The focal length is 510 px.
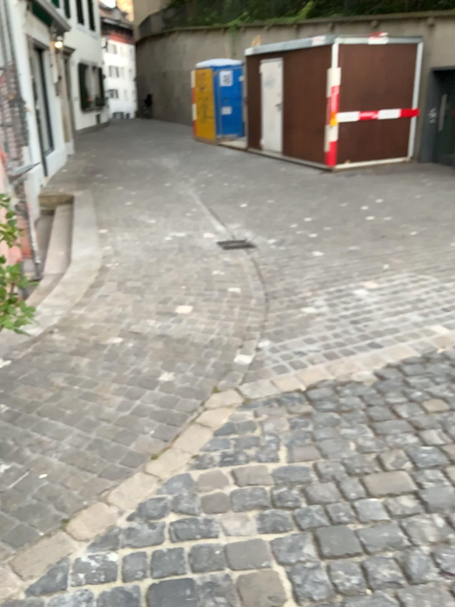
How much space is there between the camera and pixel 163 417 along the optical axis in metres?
2.62

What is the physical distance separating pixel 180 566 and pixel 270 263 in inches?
136

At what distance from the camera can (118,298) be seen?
409cm

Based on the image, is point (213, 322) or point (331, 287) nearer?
point (213, 322)

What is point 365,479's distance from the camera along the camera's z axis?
2.18 metres

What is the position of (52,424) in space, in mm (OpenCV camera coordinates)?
(-870, 605, 2525)

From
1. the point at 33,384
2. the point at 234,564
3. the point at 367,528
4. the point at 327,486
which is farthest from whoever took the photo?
the point at 33,384

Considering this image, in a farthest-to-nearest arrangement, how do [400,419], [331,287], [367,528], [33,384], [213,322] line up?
[331,287] > [213,322] > [33,384] > [400,419] > [367,528]

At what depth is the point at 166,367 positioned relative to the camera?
3107 mm

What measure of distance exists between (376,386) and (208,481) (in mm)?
1197

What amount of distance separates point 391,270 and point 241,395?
246 cm

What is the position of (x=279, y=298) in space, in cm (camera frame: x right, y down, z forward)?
(41, -2, 414)

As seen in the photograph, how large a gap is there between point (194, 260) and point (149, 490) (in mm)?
3079

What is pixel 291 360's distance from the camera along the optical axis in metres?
3.21

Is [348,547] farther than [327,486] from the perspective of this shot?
No

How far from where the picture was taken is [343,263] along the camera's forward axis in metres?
4.91

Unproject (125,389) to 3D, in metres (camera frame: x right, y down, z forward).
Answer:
(-0.57, 0.49, 2.86)

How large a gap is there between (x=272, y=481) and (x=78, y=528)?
801 mm

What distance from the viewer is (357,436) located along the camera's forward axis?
2.46m

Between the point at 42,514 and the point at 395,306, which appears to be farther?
the point at 395,306

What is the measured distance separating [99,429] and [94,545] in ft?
2.33

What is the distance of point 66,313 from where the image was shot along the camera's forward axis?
12.6 ft

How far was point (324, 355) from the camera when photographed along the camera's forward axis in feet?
10.7
